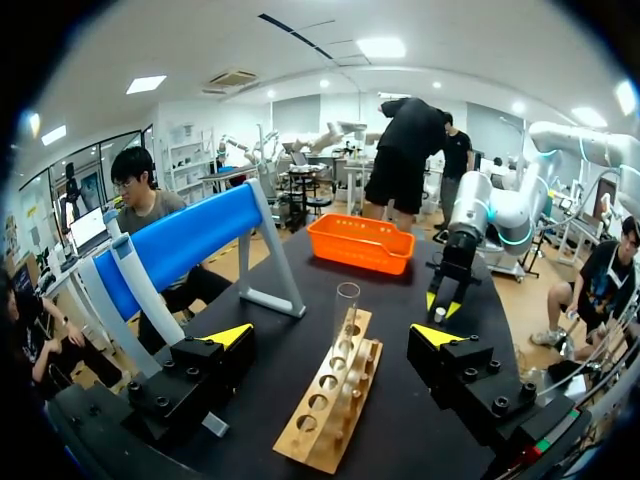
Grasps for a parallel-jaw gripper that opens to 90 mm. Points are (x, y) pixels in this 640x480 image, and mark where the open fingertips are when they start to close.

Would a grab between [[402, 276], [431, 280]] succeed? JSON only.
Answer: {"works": false, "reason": "finger_hits_object"}

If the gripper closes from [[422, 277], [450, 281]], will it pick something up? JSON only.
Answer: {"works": true}

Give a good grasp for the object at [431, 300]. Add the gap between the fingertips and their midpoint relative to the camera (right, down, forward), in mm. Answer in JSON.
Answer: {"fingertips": [[421, 275], [450, 284]], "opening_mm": 73, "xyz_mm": [239, 67, 431]}

